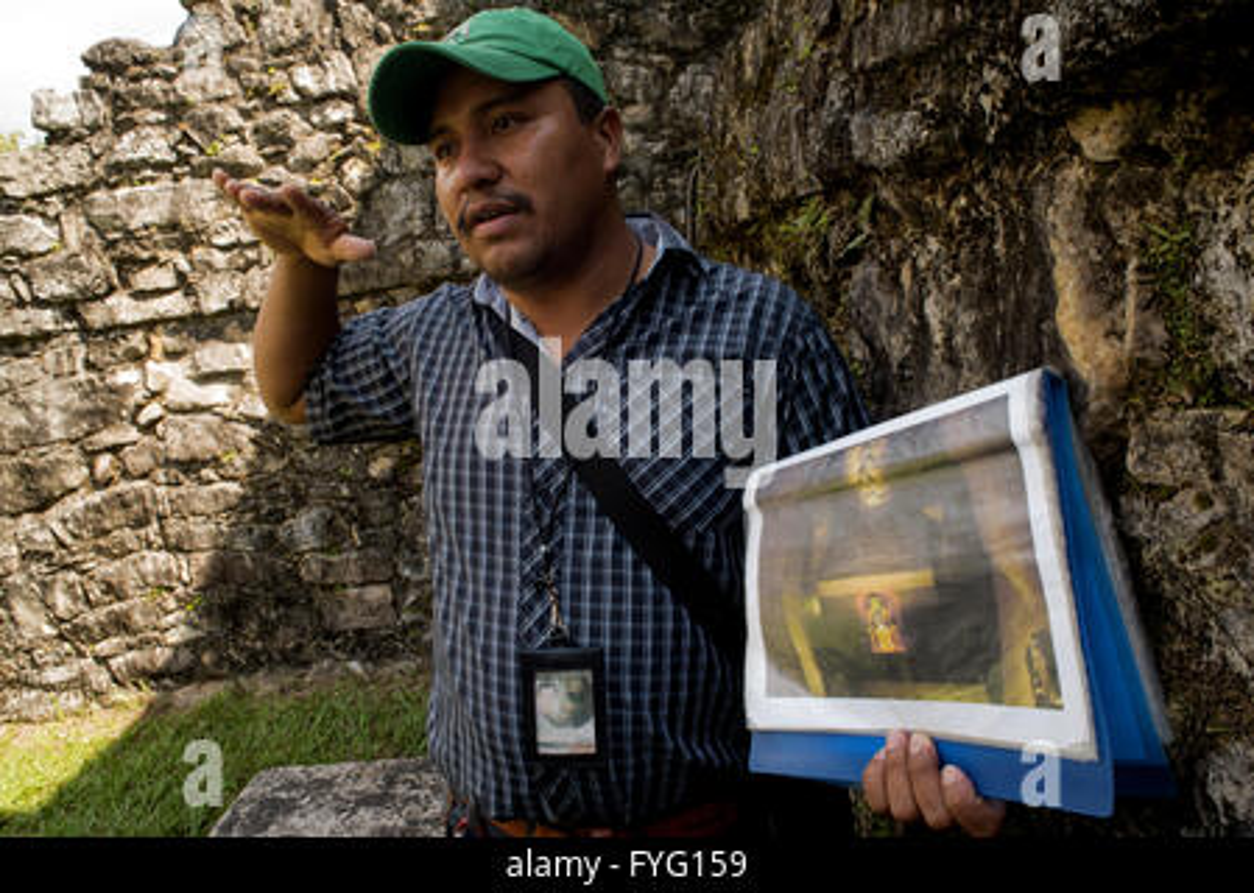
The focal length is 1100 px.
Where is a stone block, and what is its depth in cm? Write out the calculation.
Pixel: (339, 802)
Opposite edges: (219, 819), (445, 793)
Size in pixels = √((445 − 219)² + (819 − 793)²) = 227 px
Real size ≈ 37.3 cm
Depth = focal length × real size ÷ size in pixels = 1100 × 37.3 ÷ 227 = 180.7 cm
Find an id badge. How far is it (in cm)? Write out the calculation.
Pixel: (565, 704)
Opposite edges: (559, 648), (571, 760)
Size in pixels = √((571 − 559)² + (760 − 648)²) = 113 px
Real size ≈ 10.0 cm
Depth = focal length × real size ÷ size in pixels = 1100 × 10.0 ÷ 113 = 97.3 cm
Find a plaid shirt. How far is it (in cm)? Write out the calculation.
Pixel: (587, 548)
Opposite edges: (565, 821), (632, 219)
Size in pixels = √((632 − 565)² + (821 − 219)²) = 606 px
Real size ≈ 56.9 cm
Depth = focal length × real size ÷ size in pixels = 1100 × 56.9 ÷ 606 = 103.3 cm
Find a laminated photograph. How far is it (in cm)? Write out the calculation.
Pixel: (948, 601)
Opposite edges: (747, 500), (1166, 724)
Size in pixels = √((1166 − 747)² + (724 − 500)²) = 475 px
Real size ≈ 33.0 cm
Depth = focal length × real size ÷ size in pixels = 1100 × 33.0 ÷ 475 = 76.4 cm
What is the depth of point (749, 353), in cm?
103.8
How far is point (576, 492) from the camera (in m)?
1.02
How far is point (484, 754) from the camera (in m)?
1.01
